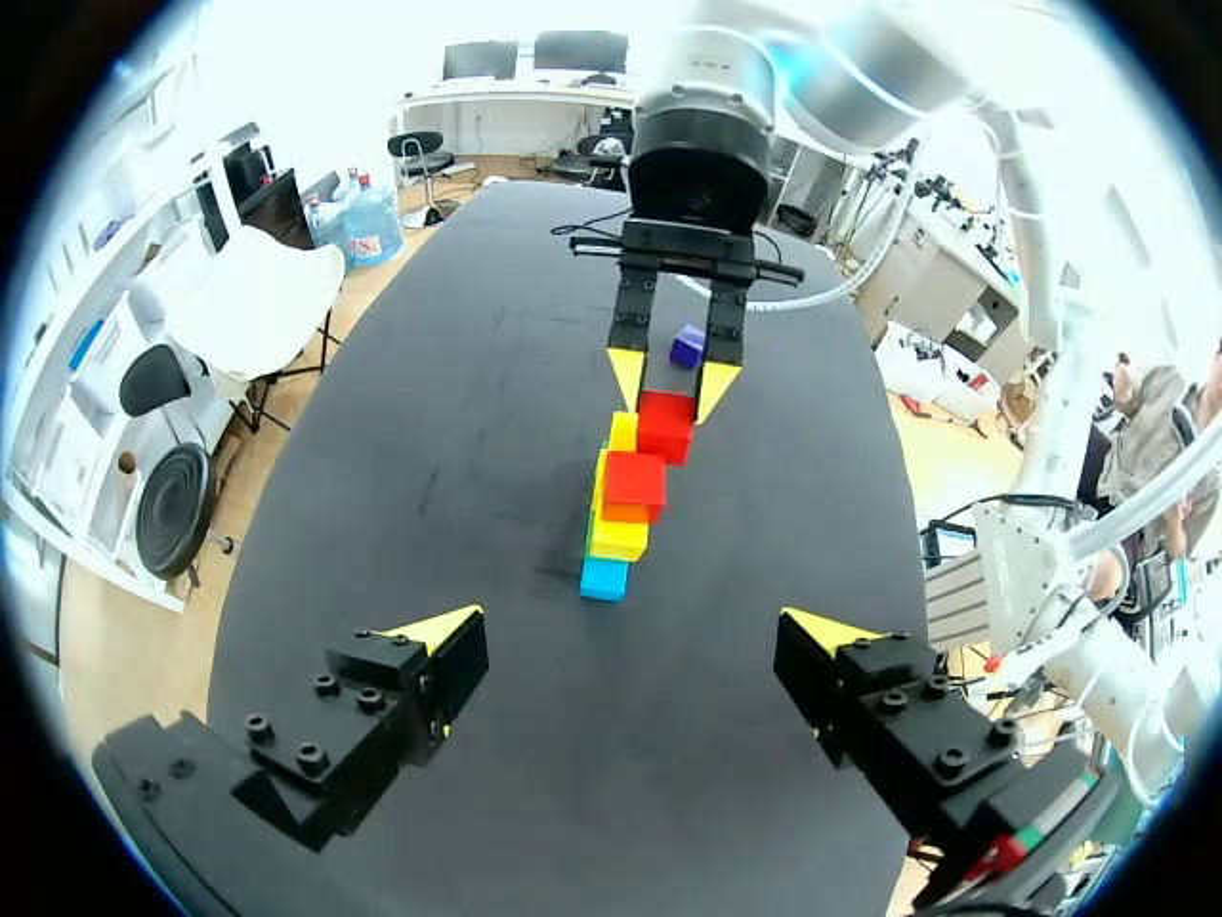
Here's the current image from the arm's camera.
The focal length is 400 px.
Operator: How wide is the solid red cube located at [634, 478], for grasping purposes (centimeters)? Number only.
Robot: 3.2
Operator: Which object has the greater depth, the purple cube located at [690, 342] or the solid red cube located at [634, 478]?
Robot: purple cube
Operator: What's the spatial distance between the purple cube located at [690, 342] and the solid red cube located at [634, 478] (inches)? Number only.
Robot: 9.1
